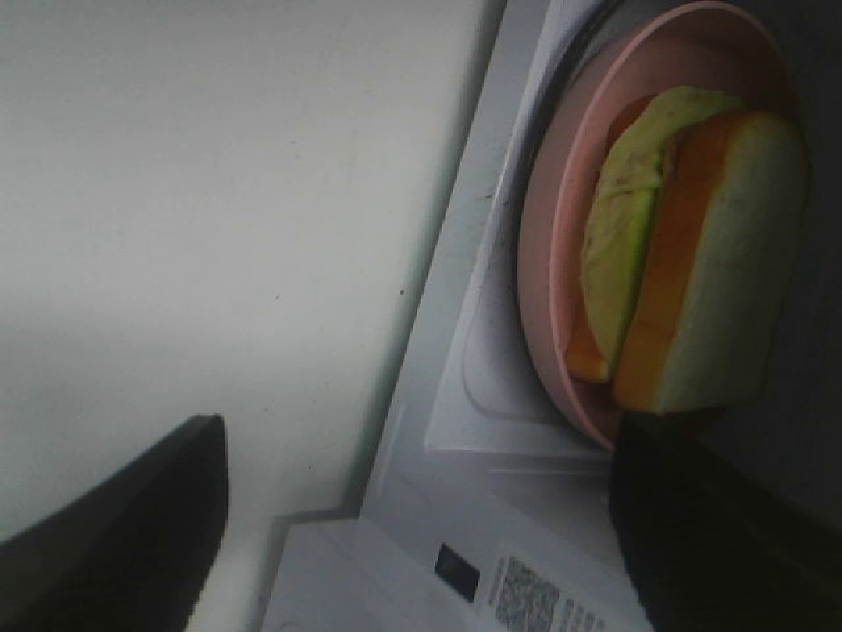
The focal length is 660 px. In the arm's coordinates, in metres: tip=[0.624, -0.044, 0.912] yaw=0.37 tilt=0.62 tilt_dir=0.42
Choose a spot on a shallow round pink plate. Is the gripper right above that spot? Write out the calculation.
Shallow round pink plate: at (703, 45)
Spot straight below the gripper: (160, 257)
Gap right in the picture ≈ 0.238 m
Gap up in the picture ≈ 0.078 m
Picture right, in the arm's axes = (cos(yaw), sin(yaw)) = (cos(0.37), sin(0.37)) = (0.932, 0.362)
Picture up, in the arm's axes = (-sin(yaw), cos(yaw)) = (-0.362, 0.932)
Move = gap right · picture right + gap up · picture up = 0.238 · (0.932, 0.362) + 0.078 · (-0.362, 0.932) = (0.194, 0.159) m
New position = tip + move = (0.624, -0.044) + (0.194, 0.159) = (0.818, 0.115) m
Distance to move = √(0.194² + 0.159²) = 0.251 m
Lined up (within 0.02 m)? 0.251 ≥ 0.02, so no
